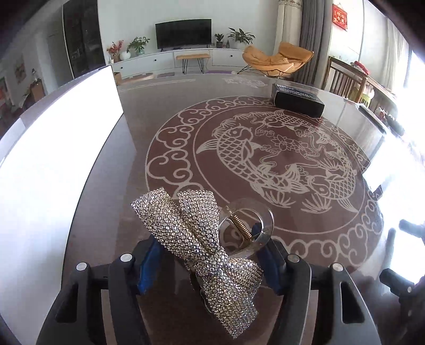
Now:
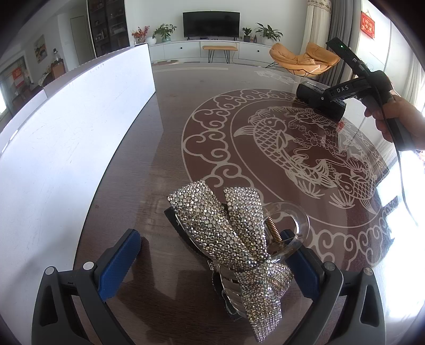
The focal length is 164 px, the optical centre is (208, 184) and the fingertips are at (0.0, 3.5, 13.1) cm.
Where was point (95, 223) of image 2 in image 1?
[74, 252]
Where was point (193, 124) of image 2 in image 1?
[157, 145]
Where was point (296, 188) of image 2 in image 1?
[262, 200]
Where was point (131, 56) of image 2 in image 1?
[97, 80]
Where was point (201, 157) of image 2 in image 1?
[163, 180]
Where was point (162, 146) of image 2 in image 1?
[128, 171]
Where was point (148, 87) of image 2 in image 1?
[114, 109]
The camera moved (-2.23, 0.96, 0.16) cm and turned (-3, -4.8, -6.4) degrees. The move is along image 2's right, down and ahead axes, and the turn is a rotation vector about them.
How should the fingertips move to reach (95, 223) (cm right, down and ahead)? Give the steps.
Same point in image 1: (74, 252)
Lens distortion: too large to triangulate
Estimated depth ≈ 11.6 cm
Right of the camera ≈ -10.0 cm
Down from the camera ≈ 3.5 cm
Offset = (right, down, depth) - fingertips = (-10.0, 3.5, 11.6) - (0.0, 3.5, 13.1) = (-10.0, 0.0, -1.5) cm
Is that point where the fingertips would close? no
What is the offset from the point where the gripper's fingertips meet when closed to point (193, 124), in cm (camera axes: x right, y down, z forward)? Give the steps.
Same point in image 1: (157, 145)
Lens distortion: too large to triangulate
Estimated depth ≈ 19.0 cm
Right of the camera ≈ -1.8 cm
Down from the camera ≈ -7.3 cm
Offset = (right, down, depth) - fingertips = (-1.8, -7.3, 19.0) - (0.0, 3.5, 13.1) = (-1.8, -10.8, 5.9) cm
Is that point where the fingertips would close? no
